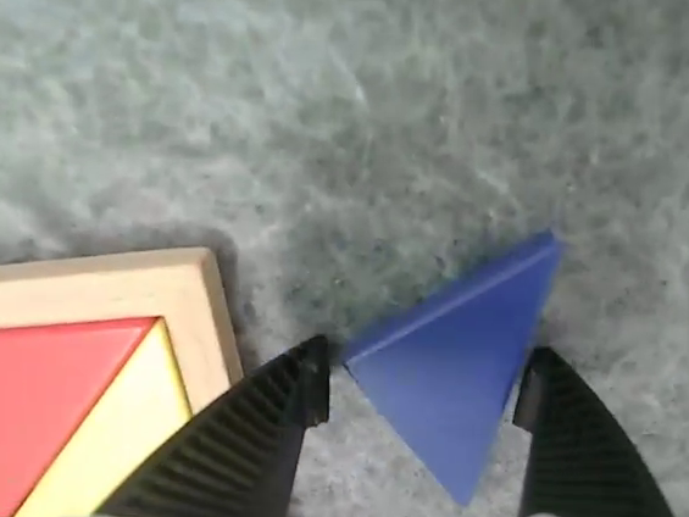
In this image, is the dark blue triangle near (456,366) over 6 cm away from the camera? Yes
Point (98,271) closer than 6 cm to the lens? No
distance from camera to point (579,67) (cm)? 9 cm
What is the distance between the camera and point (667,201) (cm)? 10 cm
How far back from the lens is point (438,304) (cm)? 11 cm
